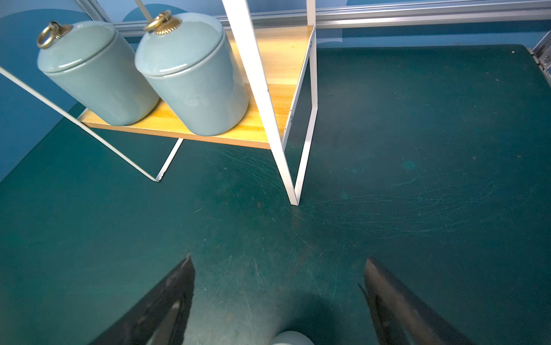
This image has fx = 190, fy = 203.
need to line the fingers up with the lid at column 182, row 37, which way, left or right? Left
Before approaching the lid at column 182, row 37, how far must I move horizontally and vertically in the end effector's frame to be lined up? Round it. Left 7 centimetres / up 10 centimetres
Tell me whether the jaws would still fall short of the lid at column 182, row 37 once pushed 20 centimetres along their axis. Nope
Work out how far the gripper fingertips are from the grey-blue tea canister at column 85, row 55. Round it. About 25 centimetres
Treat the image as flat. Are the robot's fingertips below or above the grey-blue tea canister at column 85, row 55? Below
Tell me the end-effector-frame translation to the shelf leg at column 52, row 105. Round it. Left 28 centimetres / up 4 centimetres / forward 18 centimetres
